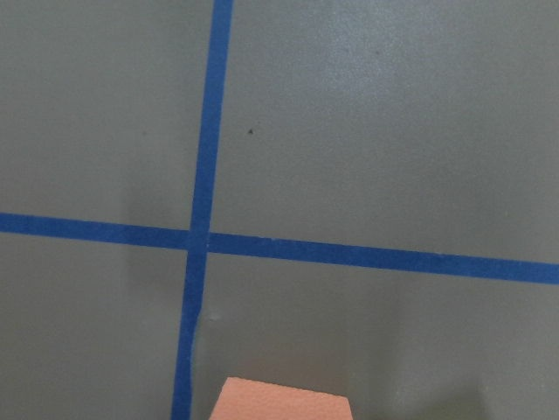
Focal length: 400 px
* **the point at x=314, y=304 z distance from camera:** 20.0cm
* **spatial distance the point at x=71, y=105 to the point at x=276, y=187:** 11.5cm
* **the point at x=515, y=302 depth:** 19.5cm
* **Euclidean distance the point at x=406, y=317 to the point at x=515, y=302:** 5.3cm
* **camera-to-point at x=71, y=105 distance:** 20.8cm
